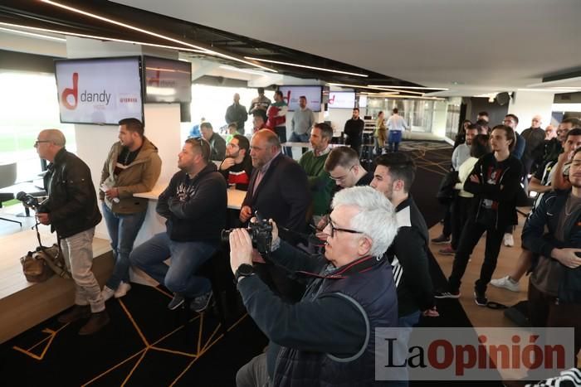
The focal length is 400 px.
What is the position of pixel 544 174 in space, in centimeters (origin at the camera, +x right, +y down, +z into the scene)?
(258, -19, 405)

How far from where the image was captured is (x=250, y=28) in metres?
3.16

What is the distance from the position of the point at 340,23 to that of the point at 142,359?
2.86 meters

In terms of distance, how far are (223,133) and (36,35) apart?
4.35 meters

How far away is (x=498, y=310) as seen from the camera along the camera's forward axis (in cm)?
387

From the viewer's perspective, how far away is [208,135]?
633 cm

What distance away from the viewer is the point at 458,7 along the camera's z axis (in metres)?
2.11

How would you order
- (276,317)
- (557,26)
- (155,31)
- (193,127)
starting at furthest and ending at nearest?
1. (193,127)
2. (155,31)
3. (557,26)
4. (276,317)

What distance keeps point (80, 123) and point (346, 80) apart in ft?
26.2

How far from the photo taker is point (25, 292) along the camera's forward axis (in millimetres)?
3336

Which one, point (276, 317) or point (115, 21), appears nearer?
point (276, 317)

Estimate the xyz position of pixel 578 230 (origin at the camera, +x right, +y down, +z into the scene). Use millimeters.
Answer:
(1703, 221, 2363)

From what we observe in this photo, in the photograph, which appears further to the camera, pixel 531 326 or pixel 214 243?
pixel 214 243

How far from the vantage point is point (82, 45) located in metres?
4.46

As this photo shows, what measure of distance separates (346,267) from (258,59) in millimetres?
5138

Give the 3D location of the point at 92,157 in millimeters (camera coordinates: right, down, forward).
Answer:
(-2296, -414, 4641)

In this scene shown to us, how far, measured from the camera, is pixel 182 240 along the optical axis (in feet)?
10.9

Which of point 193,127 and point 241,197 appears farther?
point 193,127

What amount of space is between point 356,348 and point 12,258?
3.74 meters

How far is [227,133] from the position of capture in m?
7.74

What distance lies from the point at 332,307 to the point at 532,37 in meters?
2.82

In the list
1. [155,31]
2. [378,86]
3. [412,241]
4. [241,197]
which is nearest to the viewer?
[412,241]

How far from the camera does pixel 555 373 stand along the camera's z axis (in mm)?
2721
